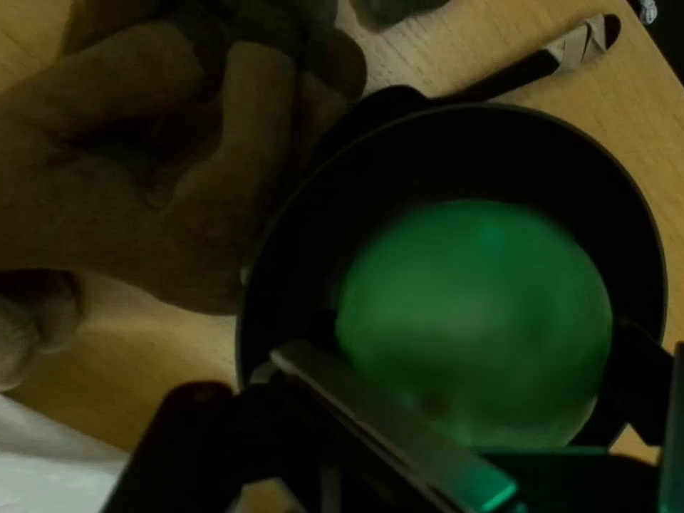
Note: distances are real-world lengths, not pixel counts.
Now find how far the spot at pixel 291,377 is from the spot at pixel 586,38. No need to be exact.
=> Approximately 213 mm.
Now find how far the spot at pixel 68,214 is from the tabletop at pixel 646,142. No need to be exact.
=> Approximately 263 mm.
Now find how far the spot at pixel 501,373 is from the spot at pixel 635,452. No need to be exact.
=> Approximately 260 mm.
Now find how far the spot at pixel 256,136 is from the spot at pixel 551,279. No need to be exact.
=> Approximately 114 mm.
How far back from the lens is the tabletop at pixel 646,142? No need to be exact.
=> Approximately 260 mm.
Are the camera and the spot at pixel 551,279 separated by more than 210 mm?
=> No.
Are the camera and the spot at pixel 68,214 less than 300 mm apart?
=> Yes.
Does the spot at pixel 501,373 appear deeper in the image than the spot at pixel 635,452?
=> No.
